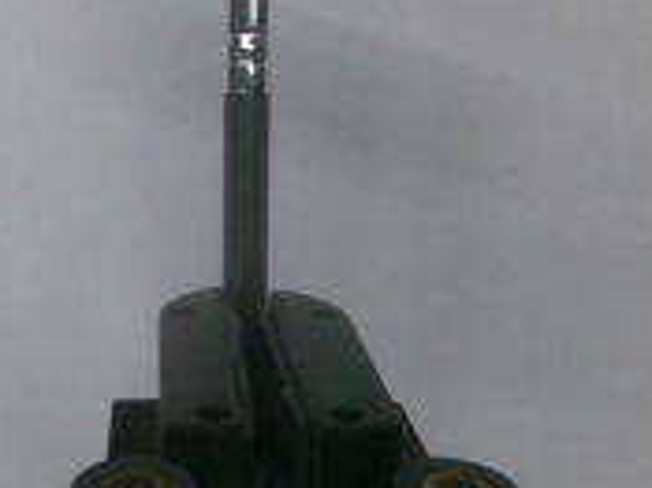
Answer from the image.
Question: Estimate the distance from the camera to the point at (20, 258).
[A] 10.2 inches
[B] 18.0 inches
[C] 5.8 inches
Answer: C

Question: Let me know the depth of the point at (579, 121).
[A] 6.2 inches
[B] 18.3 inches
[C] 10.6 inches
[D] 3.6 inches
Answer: A

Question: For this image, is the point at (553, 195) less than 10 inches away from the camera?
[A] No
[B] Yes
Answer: B

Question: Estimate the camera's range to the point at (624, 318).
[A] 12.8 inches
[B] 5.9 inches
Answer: B

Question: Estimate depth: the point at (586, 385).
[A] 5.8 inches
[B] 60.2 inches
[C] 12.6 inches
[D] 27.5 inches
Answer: A

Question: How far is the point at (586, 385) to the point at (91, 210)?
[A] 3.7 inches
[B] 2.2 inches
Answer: A

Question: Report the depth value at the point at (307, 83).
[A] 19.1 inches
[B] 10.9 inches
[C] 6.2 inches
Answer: C

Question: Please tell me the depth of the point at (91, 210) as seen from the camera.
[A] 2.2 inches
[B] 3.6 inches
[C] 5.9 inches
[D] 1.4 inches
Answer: C

